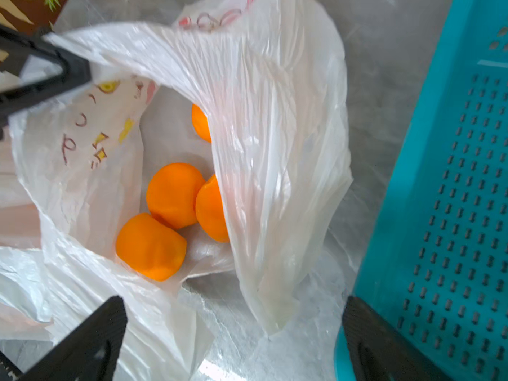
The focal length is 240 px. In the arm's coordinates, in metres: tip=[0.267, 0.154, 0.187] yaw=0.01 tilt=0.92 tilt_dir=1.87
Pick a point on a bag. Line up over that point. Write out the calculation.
Bag: pixel (249, 56)
Going straight down, the gripper lands at: (292, 294)
Offset right in the image ≈ 0.005 m, after correcting for the viewing angle (in raw pixels, the point is left of the landing spot)
Offset up in the image ≈ 0.130 m
Image right, in the arm's axes = (cos(yaw), sin(yaw)) = (cos(0.01), sin(0.01)) = (1.000, 0.010)
Image up, in the arm's axes = (-sin(yaw), cos(yaw)) = (-0.010, 1.000)
Move = offset right · image right + offset up · image up = 0.005 · (1.000, 0.010) + 0.130 · (-0.010, 1.000) = (0.004, 0.130) m
New position = tip + move = (0.267, 0.154) + (0.004, 0.130) = (0.271, 0.284) m
Length of the move = √(0.004² + 0.130²) = 0.130 m
Lined up to begin with (within 0.02 m)? 0.130 ≥ 0.02, so no
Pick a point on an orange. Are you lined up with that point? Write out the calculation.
Orange: pixel (175, 184)
Going straight down, the gripper lands at: (292, 294)
Offset right in the image ≈ -0.116 m
Offset up in the image ≈ 0.105 m
Image right, in the arm's axes = (cos(yaw), sin(yaw)) = (cos(0.01), sin(0.01)) = (1.000, 0.010)
Image up, in the arm's axes = (-sin(yaw), cos(yaw)) = (-0.010, 1.000)
Move = offset right · image right + offset up · image up = -0.116 · (1.000, 0.010) + 0.105 · (-0.010, 1.000) = (-0.117, 0.104) m
New position = tip + move = (0.267, 0.154) + (-0.117, 0.104) = (0.150, 0.258) m
Length of the move = √((-0.117)² + 0.104²) = 0.157 m
Lined up (within 0.02 m)? 0.157 ≥ 0.02, so no
